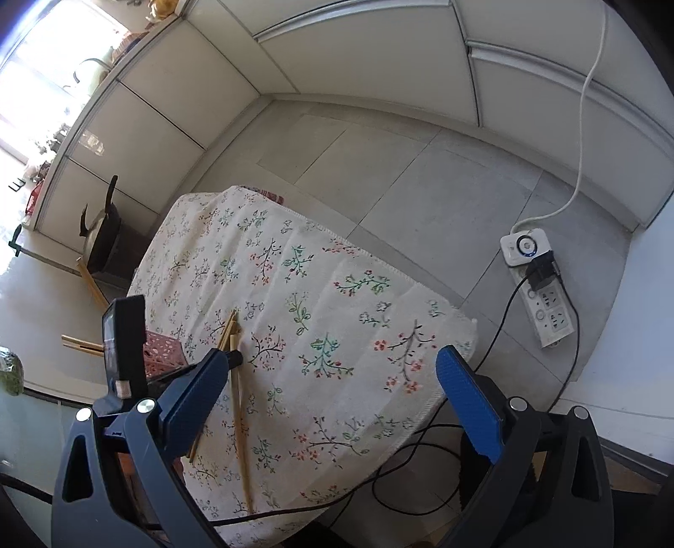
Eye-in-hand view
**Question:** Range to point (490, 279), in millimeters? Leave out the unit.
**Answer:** 423

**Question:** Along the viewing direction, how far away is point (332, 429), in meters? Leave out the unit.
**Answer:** 0.206

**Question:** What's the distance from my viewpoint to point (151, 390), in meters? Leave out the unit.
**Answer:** 0.154

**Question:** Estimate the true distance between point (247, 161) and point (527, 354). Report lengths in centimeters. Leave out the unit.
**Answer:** 113.6

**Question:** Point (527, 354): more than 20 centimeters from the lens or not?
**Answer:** yes

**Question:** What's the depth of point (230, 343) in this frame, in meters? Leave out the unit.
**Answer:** 0.289

